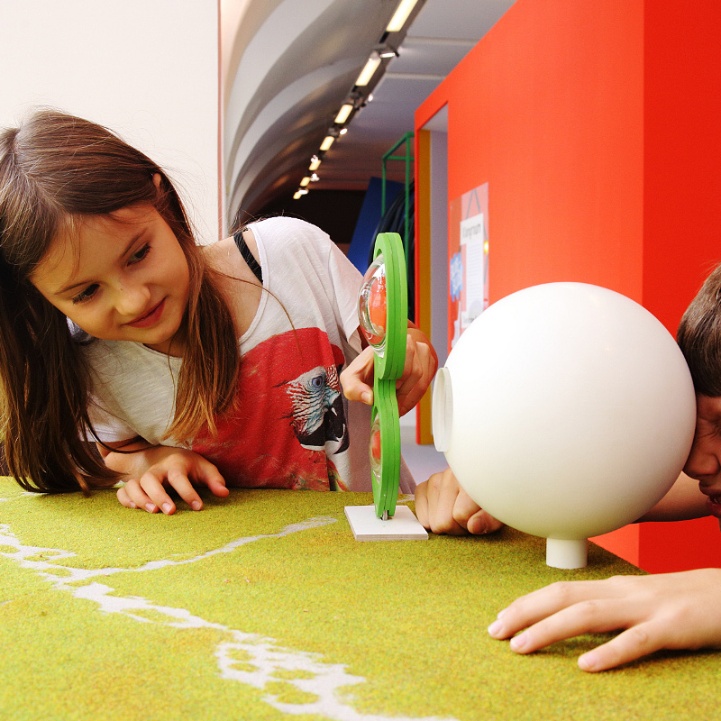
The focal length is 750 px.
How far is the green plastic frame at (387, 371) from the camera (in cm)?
78.5
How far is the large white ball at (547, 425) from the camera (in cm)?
61.5
